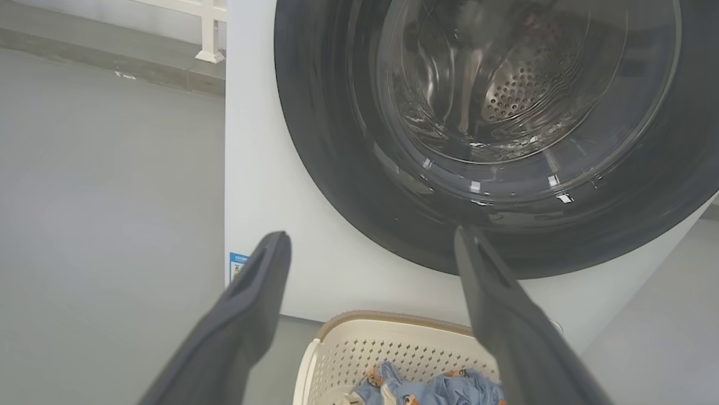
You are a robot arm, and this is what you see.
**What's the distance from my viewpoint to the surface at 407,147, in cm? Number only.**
45.7

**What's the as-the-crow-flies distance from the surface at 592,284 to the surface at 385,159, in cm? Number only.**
35.6

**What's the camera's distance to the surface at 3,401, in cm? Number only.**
47.5

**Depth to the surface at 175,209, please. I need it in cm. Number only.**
81.7

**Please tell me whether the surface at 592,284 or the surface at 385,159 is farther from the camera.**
surface at 592,284

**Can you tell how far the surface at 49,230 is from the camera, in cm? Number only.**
70.8

